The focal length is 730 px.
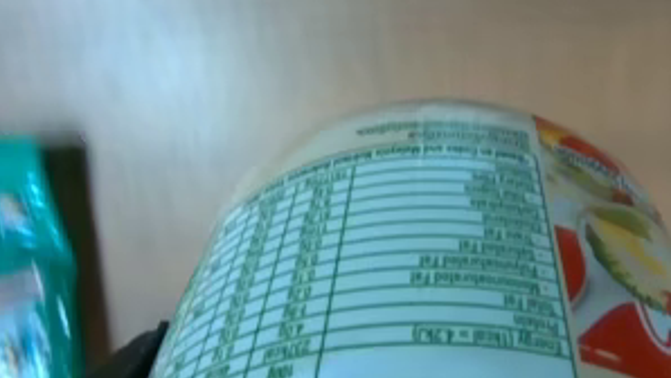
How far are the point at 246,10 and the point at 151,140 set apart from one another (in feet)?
0.213

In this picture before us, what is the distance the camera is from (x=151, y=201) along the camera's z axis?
0.999 ft

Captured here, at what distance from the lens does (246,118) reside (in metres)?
0.286

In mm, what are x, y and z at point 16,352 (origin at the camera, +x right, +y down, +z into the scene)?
(-121, 62, 310)

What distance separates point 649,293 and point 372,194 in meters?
0.030

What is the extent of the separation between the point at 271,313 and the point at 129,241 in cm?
24.9

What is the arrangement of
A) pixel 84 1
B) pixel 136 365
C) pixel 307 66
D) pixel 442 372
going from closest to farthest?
pixel 442 372
pixel 136 365
pixel 307 66
pixel 84 1

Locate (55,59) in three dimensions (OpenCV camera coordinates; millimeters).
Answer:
(-111, -53, 307)

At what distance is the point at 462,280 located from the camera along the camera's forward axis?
0.068m

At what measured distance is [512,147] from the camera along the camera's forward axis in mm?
83

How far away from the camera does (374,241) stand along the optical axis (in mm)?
74

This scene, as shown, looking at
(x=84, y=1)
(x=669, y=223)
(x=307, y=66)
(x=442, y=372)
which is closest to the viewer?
(x=442, y=372)

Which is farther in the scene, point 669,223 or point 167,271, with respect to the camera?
point 167,271

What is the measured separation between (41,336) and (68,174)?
0.063 m

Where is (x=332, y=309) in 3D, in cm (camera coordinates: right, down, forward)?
(0.0, 1.1, 6.9)

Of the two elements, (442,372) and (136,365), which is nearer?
(442,372)

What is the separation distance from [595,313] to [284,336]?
0.094ft

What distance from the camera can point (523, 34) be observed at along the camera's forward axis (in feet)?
0.819

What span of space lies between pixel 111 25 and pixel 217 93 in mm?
51

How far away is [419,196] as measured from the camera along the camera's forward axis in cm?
7.7

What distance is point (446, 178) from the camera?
0.258 feet

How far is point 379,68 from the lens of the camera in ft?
0.877
